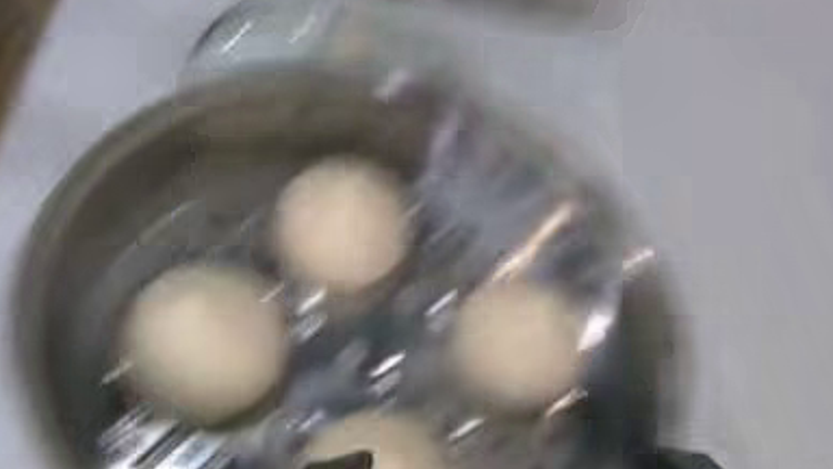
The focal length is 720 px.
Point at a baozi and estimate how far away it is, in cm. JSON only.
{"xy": [341, 220], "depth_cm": 35.7}
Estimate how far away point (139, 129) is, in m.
0.325
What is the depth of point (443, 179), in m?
0.401
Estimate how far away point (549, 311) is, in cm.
36.2
